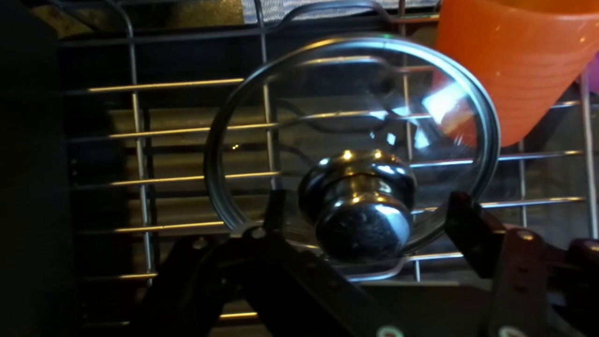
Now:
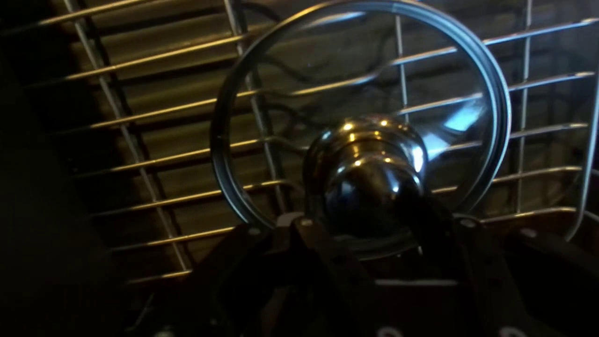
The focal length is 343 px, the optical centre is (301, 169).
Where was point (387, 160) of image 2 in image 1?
moved
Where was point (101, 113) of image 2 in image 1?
[133, 264]
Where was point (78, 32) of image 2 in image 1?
[141, 194]
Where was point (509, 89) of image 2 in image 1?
hidden
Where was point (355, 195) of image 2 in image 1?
moved
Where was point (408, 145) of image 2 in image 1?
moved
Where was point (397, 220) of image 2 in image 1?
moved
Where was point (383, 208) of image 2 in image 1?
moved
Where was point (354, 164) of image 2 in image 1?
moved
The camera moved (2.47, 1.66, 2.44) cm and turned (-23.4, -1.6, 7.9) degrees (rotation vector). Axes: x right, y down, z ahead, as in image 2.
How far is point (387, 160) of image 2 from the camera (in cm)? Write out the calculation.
In image 1: it moved, so can't triangulate
Depth by eye ≈ 14.9 cm
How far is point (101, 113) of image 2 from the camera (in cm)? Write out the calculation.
In image 1: (133, 264)
Lens distortion: small
With the camera's turn undone = (133, 264) rotated by (23.4, 1.6, -7.9) degrees = (155, 142)
Disparity in x = 155 - 101 = 54 px
Pixels from centre = 155 - 301 = -146 px
Depth = (focal length × move right - pixels from centre × move ahead) / disparity = (343 × 2.47 - (-146) × 2.44) / 54 = (847.21 - (-356.24)) / 54 = 1203.45 / 54 = 22.3 cm
